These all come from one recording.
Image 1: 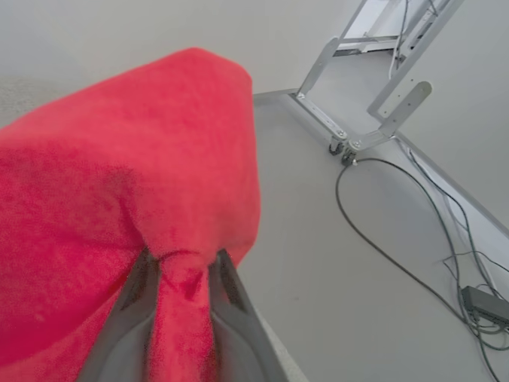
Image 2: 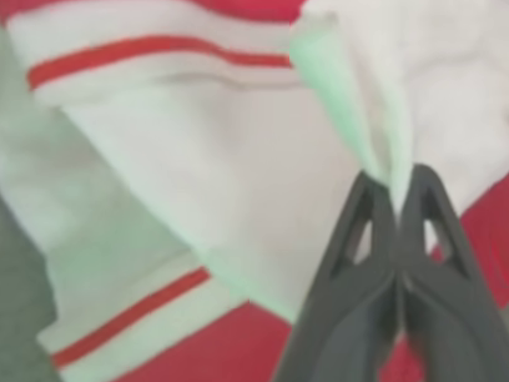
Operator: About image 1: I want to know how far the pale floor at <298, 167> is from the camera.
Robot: about 940 mm
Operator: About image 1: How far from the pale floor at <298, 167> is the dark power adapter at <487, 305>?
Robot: about 466 mm
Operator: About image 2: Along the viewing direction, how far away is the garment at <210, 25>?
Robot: about 173 mm
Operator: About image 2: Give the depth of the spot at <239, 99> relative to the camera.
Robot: about 165 mm
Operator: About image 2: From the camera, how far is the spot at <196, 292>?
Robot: about 158 mm
